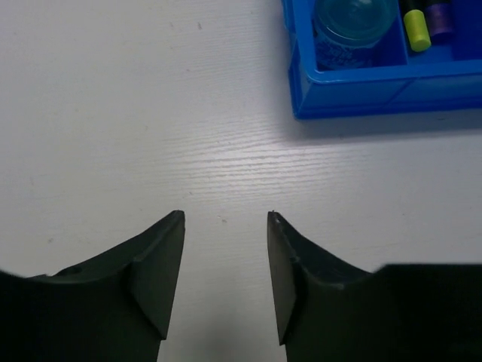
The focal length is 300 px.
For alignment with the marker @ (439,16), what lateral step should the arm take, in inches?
8.1 in right to line up with the marker @ (439,16).

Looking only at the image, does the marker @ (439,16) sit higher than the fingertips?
Yes.

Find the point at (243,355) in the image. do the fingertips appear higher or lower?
In the image, the fingertips appear higher than the point at (243,355).

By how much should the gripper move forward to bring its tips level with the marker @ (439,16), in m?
It's 0.231 m.

